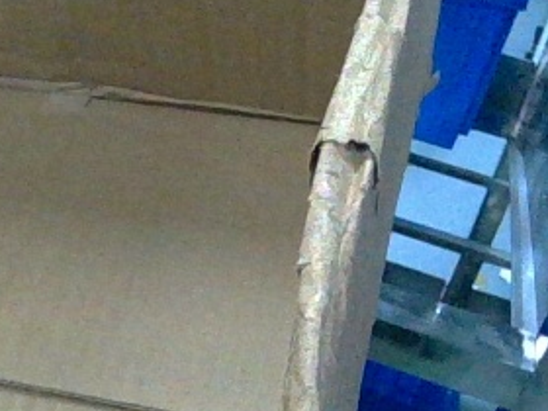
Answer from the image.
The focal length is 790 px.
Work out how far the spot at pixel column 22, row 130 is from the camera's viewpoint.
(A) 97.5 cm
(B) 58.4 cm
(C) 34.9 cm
C
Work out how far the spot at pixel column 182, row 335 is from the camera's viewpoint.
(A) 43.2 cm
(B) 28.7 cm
B
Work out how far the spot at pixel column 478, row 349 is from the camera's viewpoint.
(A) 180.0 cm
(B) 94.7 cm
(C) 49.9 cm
C
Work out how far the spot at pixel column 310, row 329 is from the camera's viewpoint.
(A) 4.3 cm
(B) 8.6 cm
B
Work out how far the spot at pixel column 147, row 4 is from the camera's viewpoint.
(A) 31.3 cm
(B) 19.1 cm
A
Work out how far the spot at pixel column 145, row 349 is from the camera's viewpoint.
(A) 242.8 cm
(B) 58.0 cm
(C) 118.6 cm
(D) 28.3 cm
D
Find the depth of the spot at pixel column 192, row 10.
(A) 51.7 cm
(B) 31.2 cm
B
